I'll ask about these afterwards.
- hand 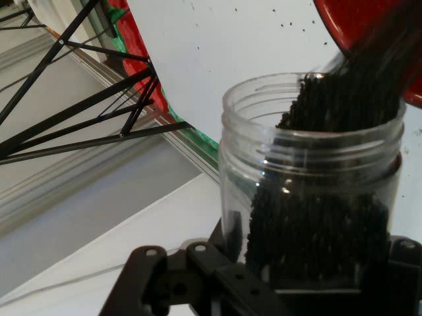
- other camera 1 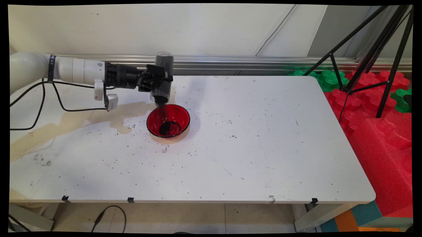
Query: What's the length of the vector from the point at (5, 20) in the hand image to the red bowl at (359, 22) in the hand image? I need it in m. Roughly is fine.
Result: It's about 2.67 m.
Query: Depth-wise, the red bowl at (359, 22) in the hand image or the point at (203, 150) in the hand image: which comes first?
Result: The red bowl at (359, 22) in the hand image, I think.
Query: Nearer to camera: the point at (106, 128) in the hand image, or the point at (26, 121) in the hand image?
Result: The closer one is the point at (106, 128) in the hand image.
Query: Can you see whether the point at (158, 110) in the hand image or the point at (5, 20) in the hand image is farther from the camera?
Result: The point at (5, 20) in the hand image is more distant.
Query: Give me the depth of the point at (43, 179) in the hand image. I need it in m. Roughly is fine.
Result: It's 1.09 m away.
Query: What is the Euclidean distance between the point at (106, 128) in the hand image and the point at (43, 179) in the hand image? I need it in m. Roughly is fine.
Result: Estimated: 0.27 m.
